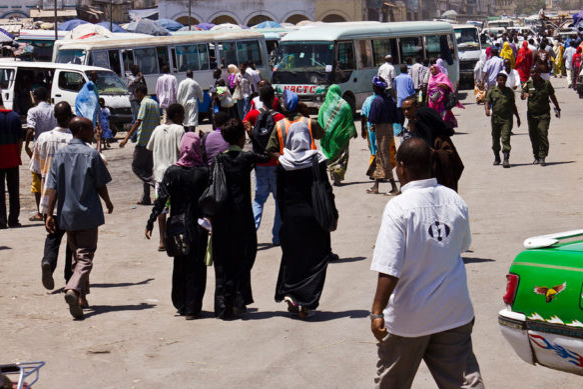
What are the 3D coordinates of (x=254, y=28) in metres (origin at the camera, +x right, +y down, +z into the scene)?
(-1.67, -7.40, 46.94)

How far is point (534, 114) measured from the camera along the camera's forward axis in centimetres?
1772

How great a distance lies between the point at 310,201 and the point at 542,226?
489 centimetres

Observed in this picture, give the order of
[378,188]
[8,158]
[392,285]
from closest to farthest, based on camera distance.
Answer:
1. [392,285]
2. [8,158]
3. [378,188]

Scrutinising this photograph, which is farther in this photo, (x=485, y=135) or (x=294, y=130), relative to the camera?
(x=485, y=135)

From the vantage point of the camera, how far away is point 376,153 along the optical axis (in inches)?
629

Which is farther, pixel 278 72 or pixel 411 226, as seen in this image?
pixel 278 72

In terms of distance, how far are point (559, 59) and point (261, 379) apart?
42.3 m

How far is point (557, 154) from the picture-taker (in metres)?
20.1

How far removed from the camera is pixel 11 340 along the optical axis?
26.9 ft

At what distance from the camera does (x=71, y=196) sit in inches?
347

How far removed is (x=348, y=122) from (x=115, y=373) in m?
8.94

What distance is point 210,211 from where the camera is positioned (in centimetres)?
861

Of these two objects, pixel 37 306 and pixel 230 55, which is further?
pixel 230 55

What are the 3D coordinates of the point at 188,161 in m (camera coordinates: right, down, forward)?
(-0.89, -0.28, 9.02)

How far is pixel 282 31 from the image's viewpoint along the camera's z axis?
4271 cm

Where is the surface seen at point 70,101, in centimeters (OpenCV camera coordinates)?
(-526, -221, 2492)

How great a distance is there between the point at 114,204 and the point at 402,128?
5873mm

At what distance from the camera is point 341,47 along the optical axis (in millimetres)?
27788

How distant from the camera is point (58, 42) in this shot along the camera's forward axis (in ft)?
95.6

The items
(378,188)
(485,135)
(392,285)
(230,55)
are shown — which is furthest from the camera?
(230,55)

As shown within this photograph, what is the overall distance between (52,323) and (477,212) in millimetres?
6954

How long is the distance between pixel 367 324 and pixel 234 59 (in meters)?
23.8
